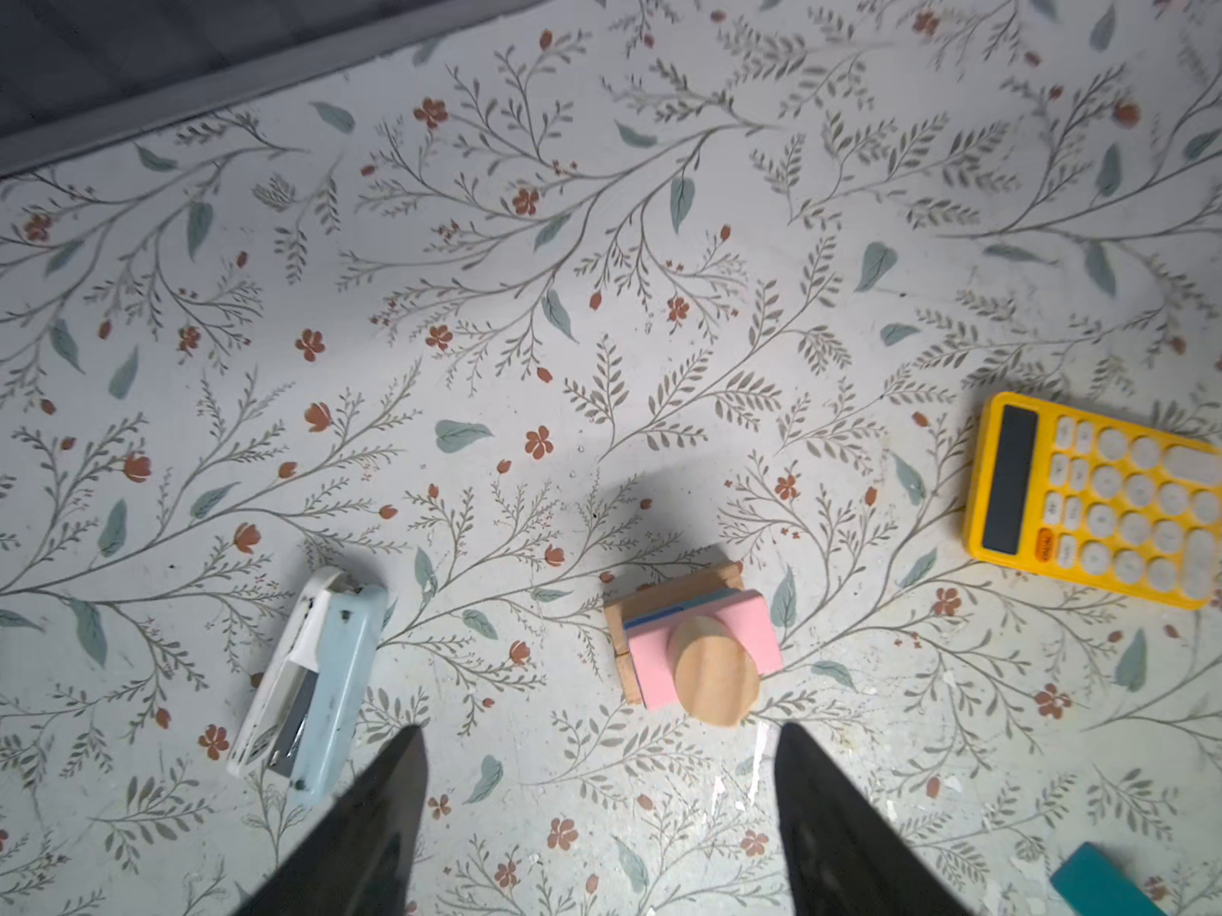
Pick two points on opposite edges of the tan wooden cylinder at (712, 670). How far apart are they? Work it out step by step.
Physical size ≈ 2.9 cm
Edge pixels: (679, 700), (742, 645)
Size in pixels = √((742 - 679)² + (700 - 645)²) = 84 px
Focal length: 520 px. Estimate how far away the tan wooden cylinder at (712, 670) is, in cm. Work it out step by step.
Distance = focal length · physical size / size in pixels = 520 · 2.9 / 84 = 18.0 cm
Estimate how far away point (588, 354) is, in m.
0.30
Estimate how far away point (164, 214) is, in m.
0.30
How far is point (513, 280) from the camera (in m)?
0.30
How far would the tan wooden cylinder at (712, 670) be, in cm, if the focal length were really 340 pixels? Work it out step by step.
Distance = focal length · physical size / size in pixels = 340 · 2.9 / 84 = 11.7 cm
